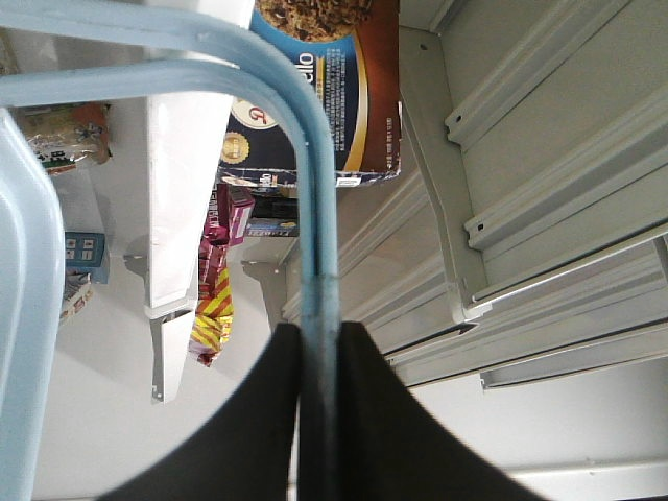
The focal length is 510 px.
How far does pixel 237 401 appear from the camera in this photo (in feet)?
0.271

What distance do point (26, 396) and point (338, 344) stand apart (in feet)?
0.506

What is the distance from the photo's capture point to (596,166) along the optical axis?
35.8 centimetres

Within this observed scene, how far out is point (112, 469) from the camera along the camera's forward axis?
49.29 inches

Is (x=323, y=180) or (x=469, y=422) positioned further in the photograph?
(x=469, y=422)

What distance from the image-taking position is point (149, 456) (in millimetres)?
1283

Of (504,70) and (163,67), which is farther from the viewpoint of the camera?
(504,70)

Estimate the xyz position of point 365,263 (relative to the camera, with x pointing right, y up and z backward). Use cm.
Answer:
(6.9, -4.7, -81.3)

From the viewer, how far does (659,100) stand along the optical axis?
0.309 meters

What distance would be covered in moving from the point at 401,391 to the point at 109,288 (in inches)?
56.76

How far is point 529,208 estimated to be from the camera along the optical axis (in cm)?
42.3

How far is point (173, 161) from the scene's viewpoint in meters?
0.216

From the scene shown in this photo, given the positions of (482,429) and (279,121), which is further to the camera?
(482,429)

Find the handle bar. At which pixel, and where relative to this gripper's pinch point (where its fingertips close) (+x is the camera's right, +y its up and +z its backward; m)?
[318,209], offset (-0.001, 0.035, 0.014)

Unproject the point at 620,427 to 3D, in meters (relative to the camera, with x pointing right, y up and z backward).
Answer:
(0.947, -0.613, -1.650)

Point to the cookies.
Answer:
(325, 103)

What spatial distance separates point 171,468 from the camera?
0.063 meters

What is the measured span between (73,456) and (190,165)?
127.7 centimetres

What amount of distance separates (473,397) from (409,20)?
124.1cm
